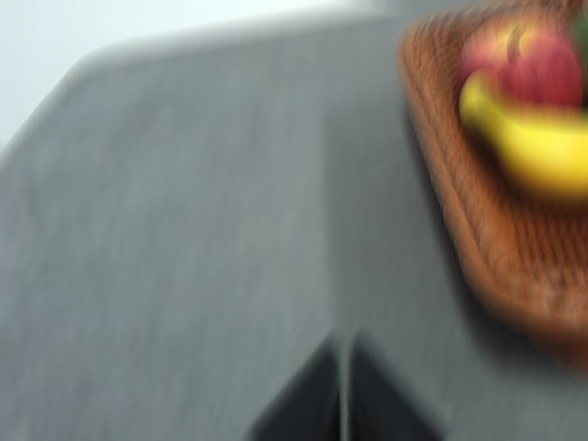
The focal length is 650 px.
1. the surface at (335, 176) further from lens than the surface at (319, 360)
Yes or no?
yes
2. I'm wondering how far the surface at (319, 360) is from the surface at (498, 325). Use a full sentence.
The distance of the surface at (498, 325) from the surface at (319, 360) is about 7.2 inches.
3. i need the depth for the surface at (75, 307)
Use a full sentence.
The scene depth at the surface at (75, 307) is 13.9 inches.
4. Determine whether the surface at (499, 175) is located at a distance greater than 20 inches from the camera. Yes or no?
no
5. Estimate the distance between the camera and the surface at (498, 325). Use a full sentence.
The camera sees the surface at (498, 325) at a depth of 10.9 inches.
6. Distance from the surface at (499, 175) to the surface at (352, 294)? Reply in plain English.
Straight-line distance, the surface at (352, 294) to the surface at (499, 175): 4.3 inches.
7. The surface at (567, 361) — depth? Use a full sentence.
The distance from the camera to the surface at (567, 361) is 9.7 inches.
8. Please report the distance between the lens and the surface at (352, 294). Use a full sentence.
The distance from the camera to the surface at (352, 294) is 12.4 inches.
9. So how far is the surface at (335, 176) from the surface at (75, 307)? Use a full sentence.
Taking depth into account, the surface at (335, 176) and the surface at (75, 307) are 6.6 inches apart.
